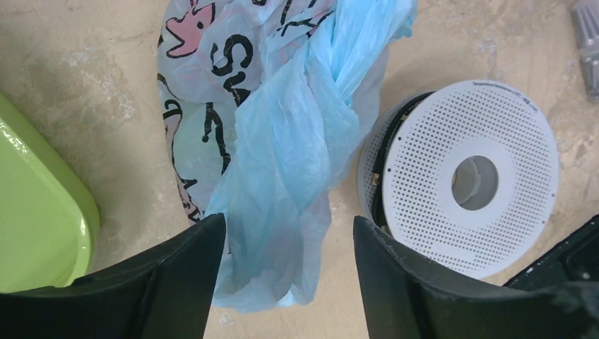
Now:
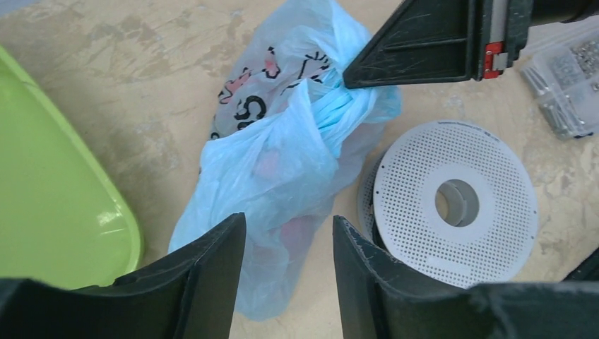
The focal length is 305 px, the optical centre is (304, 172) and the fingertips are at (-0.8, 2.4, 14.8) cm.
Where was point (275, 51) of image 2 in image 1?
out of view
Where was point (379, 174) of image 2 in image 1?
[394, 147]
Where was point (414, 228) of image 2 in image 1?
[425, 212]
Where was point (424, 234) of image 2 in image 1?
[434, 219]
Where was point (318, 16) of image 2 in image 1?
out of view
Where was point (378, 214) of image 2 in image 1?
[387, 195]
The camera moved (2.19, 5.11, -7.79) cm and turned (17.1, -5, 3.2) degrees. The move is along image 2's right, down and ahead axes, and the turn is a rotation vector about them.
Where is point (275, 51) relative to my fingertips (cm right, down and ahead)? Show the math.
Same point in image 1: out of view, so can't triangulate
Estimated depth: about 25.5 cm
Right of the camera = (x - centre x) * depth / focal length = (275 - 304) * 25.5 / 305 = -2.4 cm
Down from the camera = (y - centre y) * depth / focal length = (51 - 172) * 25.5 / 305 = -10.1 cm
Offset = (right, down, depth) - fingertips = (-2.4, -10.1, 25.5) - (-0.8, 2.4, 14.8) = (-1.6, -12.5, 10.7) cm
Between the fingers? no
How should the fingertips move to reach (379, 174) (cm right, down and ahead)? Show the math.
Same point in image 1: (394, 147)
Lens distortion: small
Without the rotation = (394, 147) rotated by (-17.1, 5, -3.2) degrees = (427, 234)
Disparity in y = 234 - 174 = 60 px
Pixels from centre = 234 - 172 = 62 px
Depth = (focal length * move down - pixels from centre * move ahead) / disparity = (305 * 5.11 - 62 * (-7.79)) / 60 = (1558.55 - (-482.98)) / 60 = 2041.53 / 60 = 34.0 cm
Right of the camera = (x - centre x) * depth / focal length = (379 - 304) * 34.0 / 305 = 8.4 cm
Down from the camera = (y - centre y) * depth / focal length = (174 - 172) * 34.0 / 305 = 0.2 cm
Offset = (right, down, depth) - fingertips = (8.4, 0.2, 34.0) - (-0.8, 2.4, 14.8) = (9.2, -2.2, 19.2) cm
Between the fingers? no
